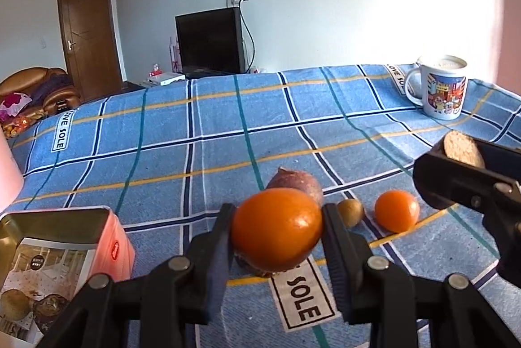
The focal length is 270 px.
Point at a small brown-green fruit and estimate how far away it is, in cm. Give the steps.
Pixel: (351, 211)
Edges: (345, 198), (358, 224)
Size in pixels = sqrt((358 - 345)^2 + (224 - 198)^2) = 29 px
Real size ≈ 2.4 cm
Depth = focal length * real size / size in pixels = 270 * 2.4 / 29 = 22.3 cm
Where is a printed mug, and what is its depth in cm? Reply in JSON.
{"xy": [441, 87], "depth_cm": 38.3}
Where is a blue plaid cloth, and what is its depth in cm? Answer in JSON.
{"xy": [241, 131], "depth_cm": 38.5}
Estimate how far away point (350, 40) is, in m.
1.272
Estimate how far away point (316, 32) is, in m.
1.384
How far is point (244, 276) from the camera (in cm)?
17.9
